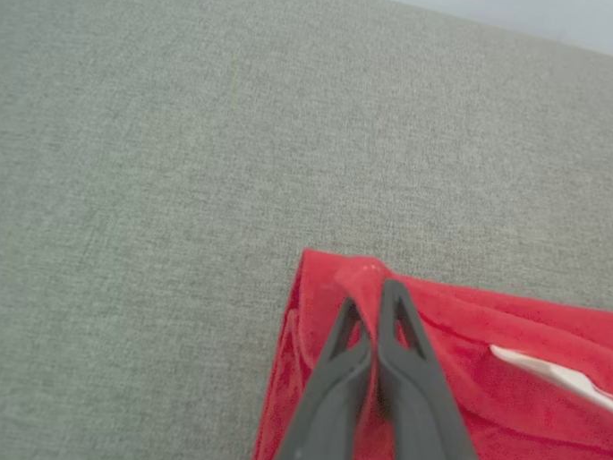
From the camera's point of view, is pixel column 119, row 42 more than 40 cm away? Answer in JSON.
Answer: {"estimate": false}
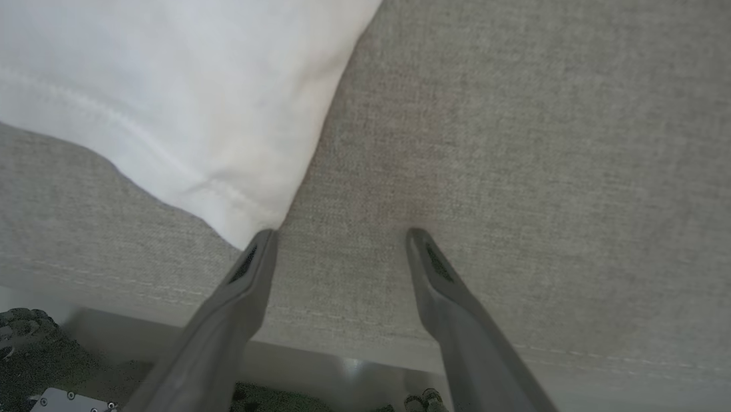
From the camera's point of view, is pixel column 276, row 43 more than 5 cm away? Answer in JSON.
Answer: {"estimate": true}
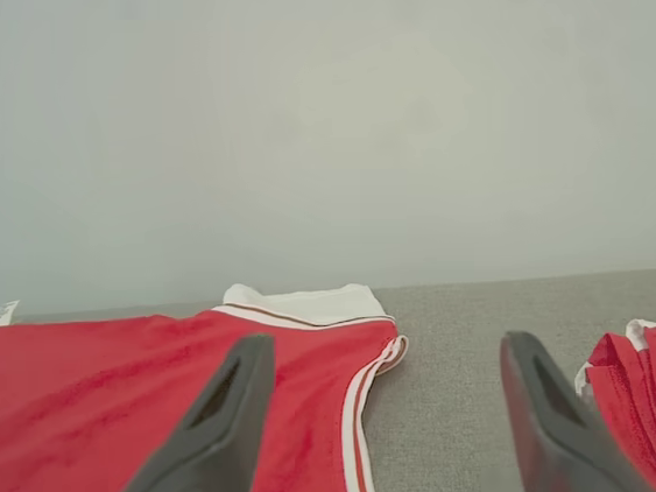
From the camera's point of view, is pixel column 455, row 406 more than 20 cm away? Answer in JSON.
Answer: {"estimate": true}
